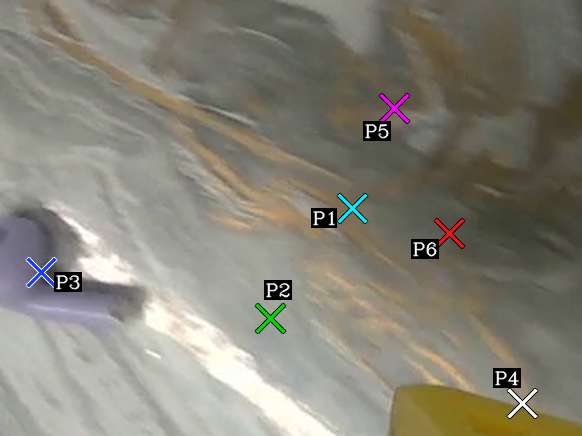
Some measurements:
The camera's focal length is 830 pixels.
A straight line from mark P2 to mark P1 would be 2.4 cm long.
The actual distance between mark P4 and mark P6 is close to 2.7 cm.
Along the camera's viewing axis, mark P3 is 15.5 cm out.
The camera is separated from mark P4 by 13.4 cm.
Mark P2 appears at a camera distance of 14.3 cm.
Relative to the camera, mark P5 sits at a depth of 13.0 cm.
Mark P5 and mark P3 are 7.3 cm apart.
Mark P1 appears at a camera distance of 13.5 cm.
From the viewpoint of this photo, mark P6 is 13.2 cm away.
